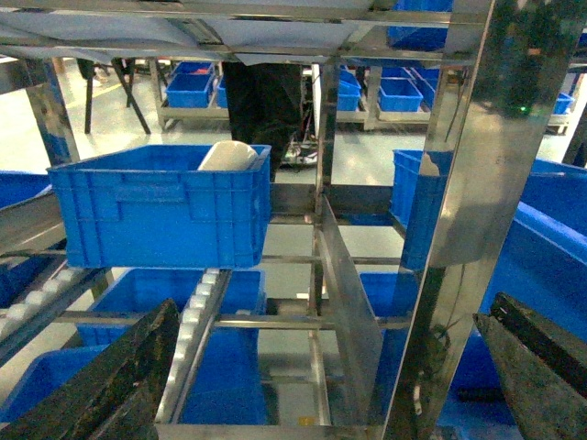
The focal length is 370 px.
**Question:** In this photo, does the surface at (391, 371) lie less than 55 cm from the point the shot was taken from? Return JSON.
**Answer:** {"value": true}

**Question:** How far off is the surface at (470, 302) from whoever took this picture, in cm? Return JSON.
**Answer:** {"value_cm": 20.7}

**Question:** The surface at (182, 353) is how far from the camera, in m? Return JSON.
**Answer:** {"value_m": 0.425}

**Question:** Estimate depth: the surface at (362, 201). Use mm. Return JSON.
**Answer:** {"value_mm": 1017}

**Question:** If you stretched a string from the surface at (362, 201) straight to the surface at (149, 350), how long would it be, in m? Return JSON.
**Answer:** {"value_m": 0.961}

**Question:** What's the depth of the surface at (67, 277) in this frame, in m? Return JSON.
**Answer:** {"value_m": 0.583}

